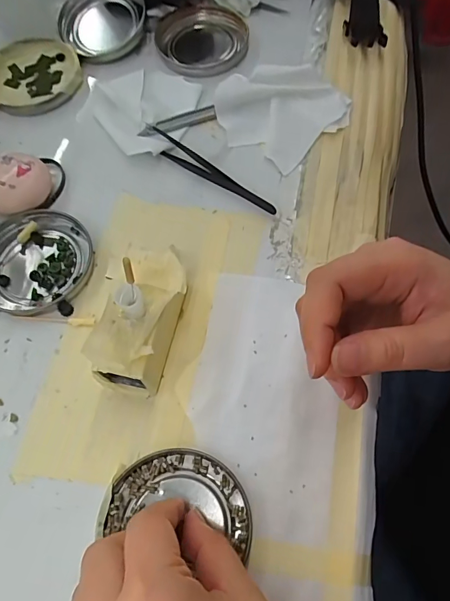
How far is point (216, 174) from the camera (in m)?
0.300
